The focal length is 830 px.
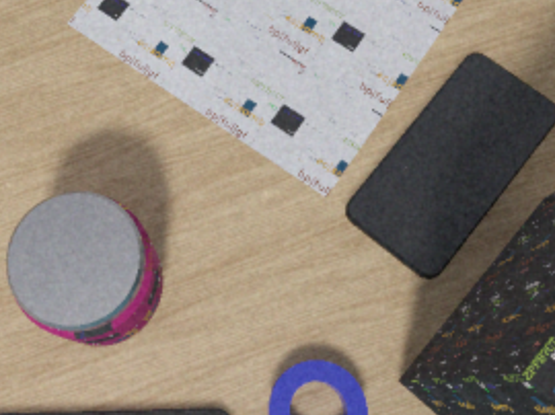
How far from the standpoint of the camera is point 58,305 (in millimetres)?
411

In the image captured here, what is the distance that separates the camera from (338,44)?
1.829 feet

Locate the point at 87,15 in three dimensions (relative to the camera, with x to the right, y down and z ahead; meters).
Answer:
(-0.130, -0.132, 0.552)

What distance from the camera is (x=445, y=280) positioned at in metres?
0.53

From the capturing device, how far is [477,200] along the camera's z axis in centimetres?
53.2

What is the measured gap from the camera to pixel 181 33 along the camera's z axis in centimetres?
55.3

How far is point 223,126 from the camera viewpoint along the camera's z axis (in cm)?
54.1

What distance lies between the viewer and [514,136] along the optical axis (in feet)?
1.78

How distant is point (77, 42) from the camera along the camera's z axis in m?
0.55

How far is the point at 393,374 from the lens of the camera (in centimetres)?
51.6
